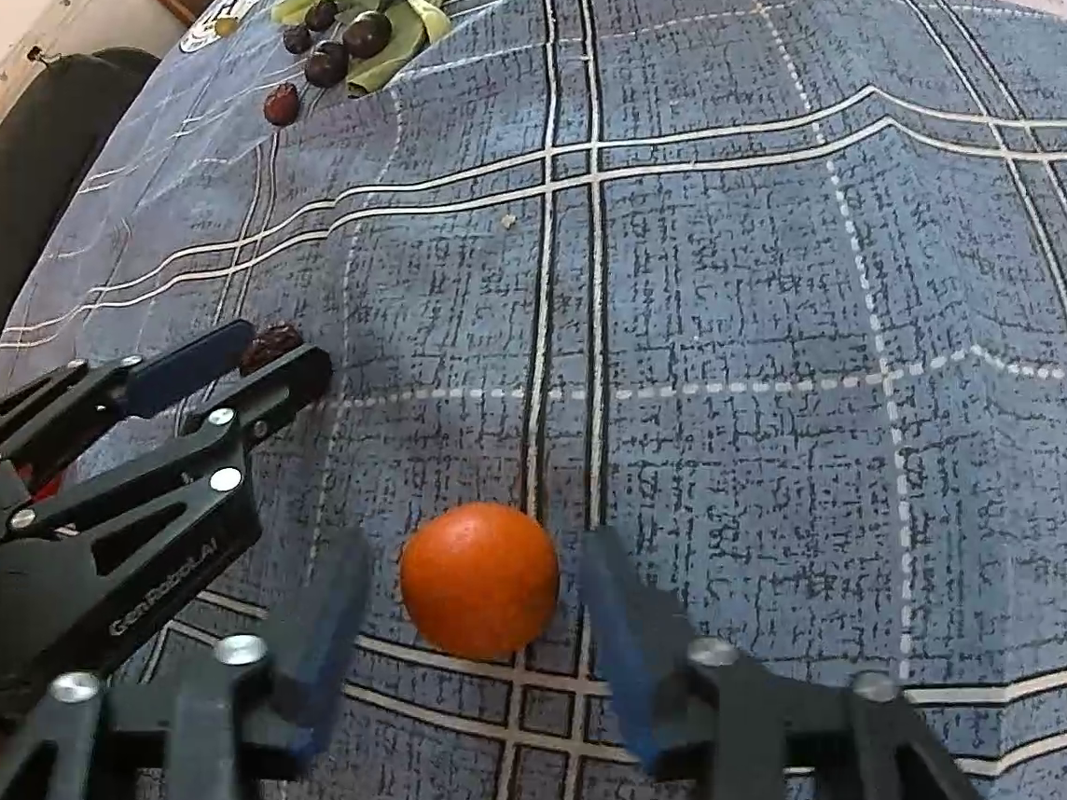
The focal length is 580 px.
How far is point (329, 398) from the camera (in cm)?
17.2
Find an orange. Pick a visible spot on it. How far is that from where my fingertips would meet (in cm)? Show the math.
Where the fingertips would meet: at (477, 558), depth ≈ 12.9 cm
Orange: at (479, 579), depth ≈ 10.2 cm
Forward = object depth − fingertip depth = 10.2 − 12.9 = -2.7 cm
Right of the fingertips ≈ 0.0 cm
Down from the fingertips ≈ -0.3 cm
Total distance = √(forward² + right² + down²) = √((-2.7)² + 0.0² + (-0.3)²) = 2.7 cm
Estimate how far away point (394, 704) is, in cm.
12.7
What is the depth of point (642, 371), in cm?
13.0
